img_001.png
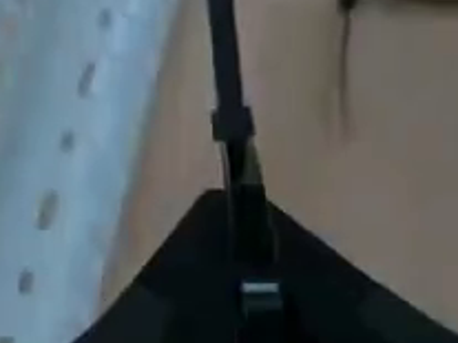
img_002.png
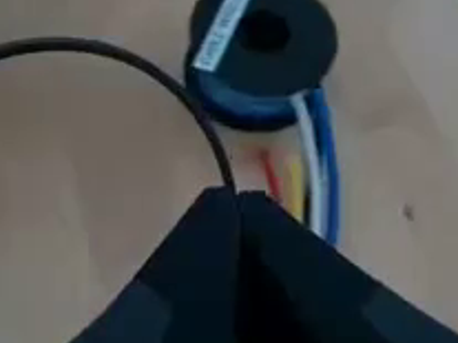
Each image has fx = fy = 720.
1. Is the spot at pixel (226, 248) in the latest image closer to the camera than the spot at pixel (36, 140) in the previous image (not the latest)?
Yes.
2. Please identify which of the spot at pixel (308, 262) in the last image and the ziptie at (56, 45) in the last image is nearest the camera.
spot at pixel (308, 262) in the last image
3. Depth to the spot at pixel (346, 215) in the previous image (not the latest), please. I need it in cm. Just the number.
24.8
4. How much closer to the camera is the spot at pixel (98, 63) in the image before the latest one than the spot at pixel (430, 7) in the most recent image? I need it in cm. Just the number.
13.8
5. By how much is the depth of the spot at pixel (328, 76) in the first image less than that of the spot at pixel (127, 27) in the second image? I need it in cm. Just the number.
10.3
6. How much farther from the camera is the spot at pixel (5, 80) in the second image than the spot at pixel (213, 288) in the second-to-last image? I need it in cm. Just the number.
26.7
